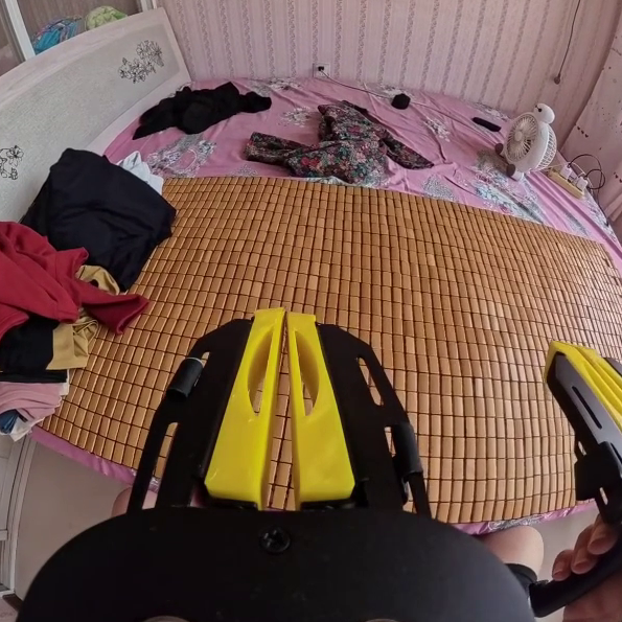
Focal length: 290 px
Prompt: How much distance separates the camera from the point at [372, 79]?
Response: roughly 156.8 cm

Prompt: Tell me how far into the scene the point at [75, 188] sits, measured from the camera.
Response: roughly 59.2 cm

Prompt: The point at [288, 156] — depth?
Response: roughly 91.7 cm

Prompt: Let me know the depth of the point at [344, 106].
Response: roughly 115.4 cm

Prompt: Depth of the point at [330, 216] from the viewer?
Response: roughly 84.4 cm

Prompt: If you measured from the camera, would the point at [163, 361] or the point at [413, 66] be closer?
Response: the point at [163, 361]

